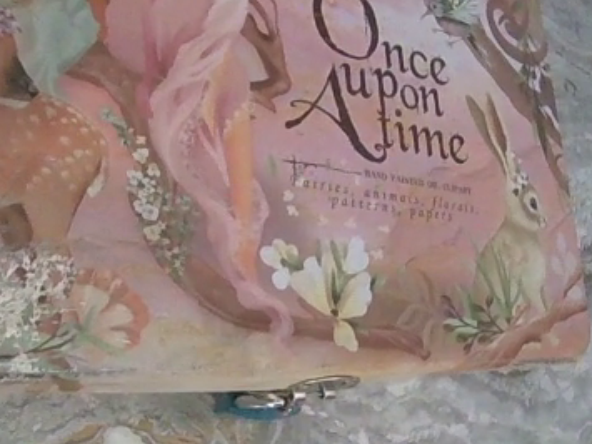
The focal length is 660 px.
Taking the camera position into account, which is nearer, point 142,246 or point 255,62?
point 142,246

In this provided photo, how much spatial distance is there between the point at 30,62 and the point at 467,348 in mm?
145

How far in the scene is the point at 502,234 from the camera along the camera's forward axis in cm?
22.5

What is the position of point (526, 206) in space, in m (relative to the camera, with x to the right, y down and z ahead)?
(0.084, -0.006, 0.236)

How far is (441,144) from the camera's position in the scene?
0.718ft

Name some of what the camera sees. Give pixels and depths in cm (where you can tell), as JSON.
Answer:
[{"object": "padlock", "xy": [265, 398]}, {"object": "pink box", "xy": [202, 102], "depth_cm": 16.9}]

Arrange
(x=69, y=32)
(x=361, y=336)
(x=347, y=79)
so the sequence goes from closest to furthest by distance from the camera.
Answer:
(x=69, y=32) → (x=361, y=336) → (x=347, y=79)

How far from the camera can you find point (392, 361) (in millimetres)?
182

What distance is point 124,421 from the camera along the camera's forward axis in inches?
8.68

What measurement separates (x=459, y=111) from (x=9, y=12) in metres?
0.146

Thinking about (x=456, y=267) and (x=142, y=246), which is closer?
(x=142, y=246)

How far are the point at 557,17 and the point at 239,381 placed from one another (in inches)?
15.99

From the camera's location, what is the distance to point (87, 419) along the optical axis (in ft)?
0.703

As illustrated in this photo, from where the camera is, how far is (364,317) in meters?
0.181

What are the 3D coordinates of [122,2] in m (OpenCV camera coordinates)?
(-0.042, -0.053, 0.162)

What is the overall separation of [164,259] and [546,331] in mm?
143

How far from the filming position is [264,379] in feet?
0.519

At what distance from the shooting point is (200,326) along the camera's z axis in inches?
5.98
